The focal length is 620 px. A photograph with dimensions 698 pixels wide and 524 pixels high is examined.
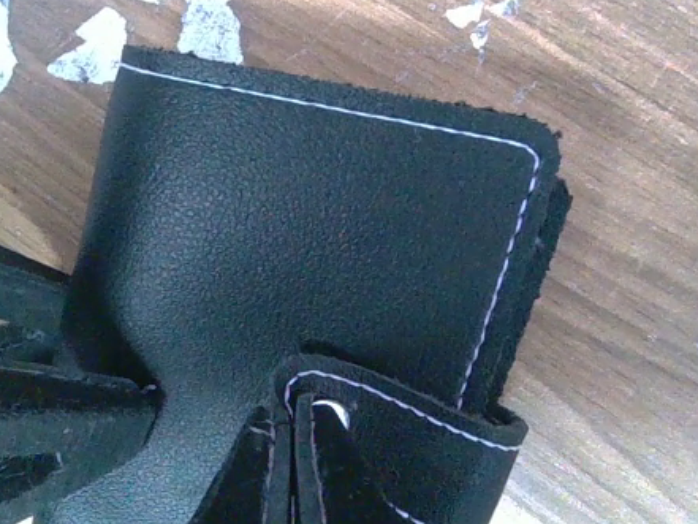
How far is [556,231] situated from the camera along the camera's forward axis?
0.345ft

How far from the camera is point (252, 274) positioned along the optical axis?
9.9cm

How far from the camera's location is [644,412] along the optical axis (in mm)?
113

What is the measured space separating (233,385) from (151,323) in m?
0.018

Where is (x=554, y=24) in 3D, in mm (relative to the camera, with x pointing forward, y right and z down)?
(103, 34, -39)

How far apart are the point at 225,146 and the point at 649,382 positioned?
0.271ft

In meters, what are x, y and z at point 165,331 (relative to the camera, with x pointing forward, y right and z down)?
(0.104, -0.031, 0.012)

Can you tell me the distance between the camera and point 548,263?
0.342ft

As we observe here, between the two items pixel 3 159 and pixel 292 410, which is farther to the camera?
pixel 3 159

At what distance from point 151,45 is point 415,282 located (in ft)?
0.217

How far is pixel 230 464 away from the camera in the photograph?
7.3 cm

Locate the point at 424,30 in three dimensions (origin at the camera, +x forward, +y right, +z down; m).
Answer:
(0.105, 0.013, -0.040)

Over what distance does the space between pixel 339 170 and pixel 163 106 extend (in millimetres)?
30

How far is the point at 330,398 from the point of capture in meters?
0.098

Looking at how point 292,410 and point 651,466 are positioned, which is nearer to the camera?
point 292,410

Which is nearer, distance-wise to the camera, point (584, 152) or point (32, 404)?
point (32, 404)

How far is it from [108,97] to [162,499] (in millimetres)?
75

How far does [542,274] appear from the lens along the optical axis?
4.04 inches

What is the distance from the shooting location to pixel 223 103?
0.309ft

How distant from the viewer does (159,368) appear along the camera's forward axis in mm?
105

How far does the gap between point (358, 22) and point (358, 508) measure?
79 millimetres
